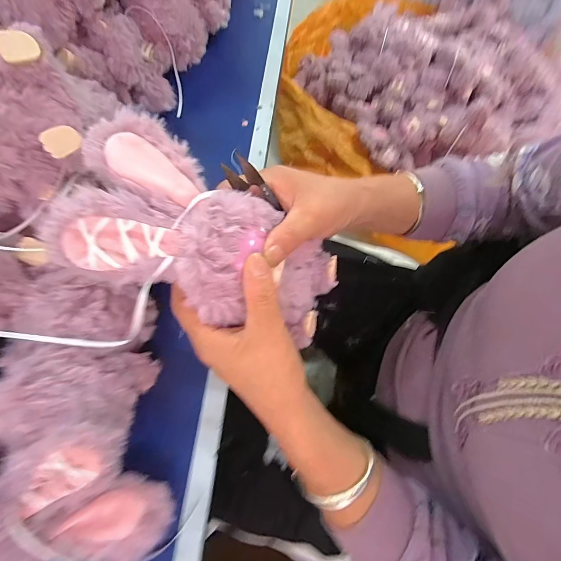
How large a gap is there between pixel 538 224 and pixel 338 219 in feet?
0.705

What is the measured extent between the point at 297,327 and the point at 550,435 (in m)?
0.177

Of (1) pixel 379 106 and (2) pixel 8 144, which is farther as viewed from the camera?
(1) pixel 379 106

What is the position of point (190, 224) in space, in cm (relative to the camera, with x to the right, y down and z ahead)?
(-6.1, -3.8, 21.7)

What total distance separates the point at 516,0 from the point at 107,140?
1.417m

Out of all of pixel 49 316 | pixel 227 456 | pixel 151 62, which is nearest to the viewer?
pixel 49 316

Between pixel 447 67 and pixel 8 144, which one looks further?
pixel 447 67

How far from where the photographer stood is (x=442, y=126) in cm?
88.1

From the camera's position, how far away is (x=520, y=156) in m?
0.320

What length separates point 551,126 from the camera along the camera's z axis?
37.52 inches

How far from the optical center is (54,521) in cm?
22.0

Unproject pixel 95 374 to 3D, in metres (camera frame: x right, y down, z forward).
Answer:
(-0.131, 0.067, 0.226)

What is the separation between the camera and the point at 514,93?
3.128ft

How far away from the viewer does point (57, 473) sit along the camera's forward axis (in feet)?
0.681

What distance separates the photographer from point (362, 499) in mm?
244

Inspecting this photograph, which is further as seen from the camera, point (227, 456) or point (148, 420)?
point (227, 456)

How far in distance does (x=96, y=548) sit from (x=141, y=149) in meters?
0.287

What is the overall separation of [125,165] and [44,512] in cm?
24.3

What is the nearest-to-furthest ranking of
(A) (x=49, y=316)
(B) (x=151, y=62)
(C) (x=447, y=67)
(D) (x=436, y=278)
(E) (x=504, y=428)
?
(E) (x=504, y=428), (A) (x=49, y=316), (B) (x=151, y=62), (D) (x=436, y=278), (C) (x=447, y=67)

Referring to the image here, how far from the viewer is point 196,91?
405 millimetres

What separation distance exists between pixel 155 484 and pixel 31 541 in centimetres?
7.8

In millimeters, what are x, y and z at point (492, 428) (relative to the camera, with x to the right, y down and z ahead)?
(143, 100, 216)

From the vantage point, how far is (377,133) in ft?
2.990
